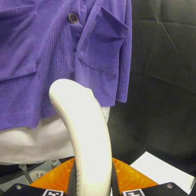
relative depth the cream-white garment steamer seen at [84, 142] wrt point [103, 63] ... -110 mm
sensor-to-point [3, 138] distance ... 139 mm
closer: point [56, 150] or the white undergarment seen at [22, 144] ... the white undergarment seen at [22, 144]
